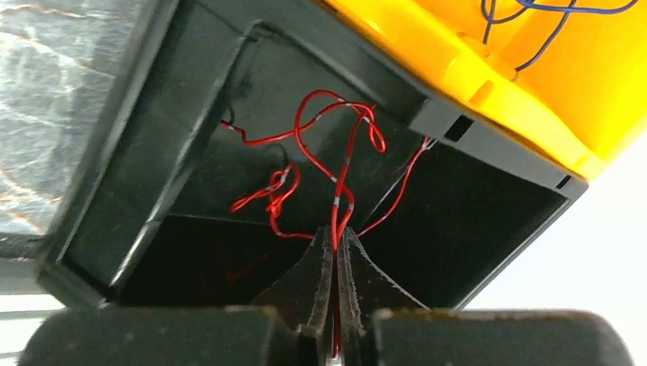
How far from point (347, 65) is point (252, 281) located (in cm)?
12.2

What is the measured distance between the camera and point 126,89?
10.5cm

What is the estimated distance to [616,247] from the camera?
329 millimetres

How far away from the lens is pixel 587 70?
0.180 meters

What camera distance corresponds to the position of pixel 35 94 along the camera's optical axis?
126 millimetres

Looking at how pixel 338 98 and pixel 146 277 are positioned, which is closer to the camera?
pixel 146 277

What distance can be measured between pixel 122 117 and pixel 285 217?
122 millimetres

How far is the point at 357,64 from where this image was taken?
0.086 metres

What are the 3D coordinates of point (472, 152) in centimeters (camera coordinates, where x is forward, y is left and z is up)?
(10.6, -3.9, 0.8)

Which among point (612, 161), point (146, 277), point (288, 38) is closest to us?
point (288, 38)

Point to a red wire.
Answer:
(273,189)

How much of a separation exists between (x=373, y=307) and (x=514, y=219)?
0.471 ft

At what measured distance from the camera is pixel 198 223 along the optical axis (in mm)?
189

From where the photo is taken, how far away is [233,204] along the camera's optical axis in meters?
0.196

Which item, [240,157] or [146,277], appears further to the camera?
[240,157]

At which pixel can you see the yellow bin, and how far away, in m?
[395, 6], 0.082 m

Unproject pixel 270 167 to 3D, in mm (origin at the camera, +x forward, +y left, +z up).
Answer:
(191, 24, 7)

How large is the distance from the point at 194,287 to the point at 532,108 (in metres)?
0.133

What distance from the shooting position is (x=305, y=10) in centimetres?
8.5
